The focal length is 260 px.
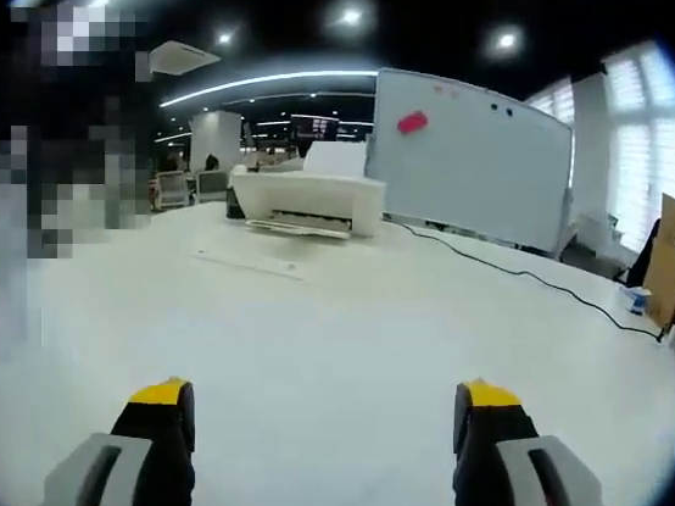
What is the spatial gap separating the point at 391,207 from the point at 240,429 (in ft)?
2.994

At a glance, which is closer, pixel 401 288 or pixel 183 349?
pixel 183 349

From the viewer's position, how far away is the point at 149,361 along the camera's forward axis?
182mm

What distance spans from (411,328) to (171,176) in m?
3.787

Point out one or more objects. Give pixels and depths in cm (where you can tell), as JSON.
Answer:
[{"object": "cardboard box", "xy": [674, 250]}, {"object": "whiteboard", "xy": [469, 171], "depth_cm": 85.2}, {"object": "loose sheet", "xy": [247, 263], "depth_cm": 43.8}, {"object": "white printer", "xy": [302, 203], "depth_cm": 70.0}, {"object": "black cable", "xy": [518, 273]}, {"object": "white table", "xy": [335, 329], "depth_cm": 28.2}]

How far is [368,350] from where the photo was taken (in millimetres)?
250

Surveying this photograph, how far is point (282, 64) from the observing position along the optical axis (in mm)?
3148

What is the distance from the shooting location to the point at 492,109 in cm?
75.5

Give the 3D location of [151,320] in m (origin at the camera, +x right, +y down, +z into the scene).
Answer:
(-0.225, 0.078, 0.244)

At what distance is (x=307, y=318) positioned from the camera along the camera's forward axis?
0.975 ft

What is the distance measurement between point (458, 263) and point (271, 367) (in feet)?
1.621

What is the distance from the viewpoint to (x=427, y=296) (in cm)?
38.1

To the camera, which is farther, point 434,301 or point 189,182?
point 189,182

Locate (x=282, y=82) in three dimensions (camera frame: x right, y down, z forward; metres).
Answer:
(-0.992, -3.276, 4.024)

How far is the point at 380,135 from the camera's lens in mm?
889

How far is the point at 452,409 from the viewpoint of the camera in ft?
0.569

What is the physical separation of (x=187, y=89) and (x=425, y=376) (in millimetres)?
5189
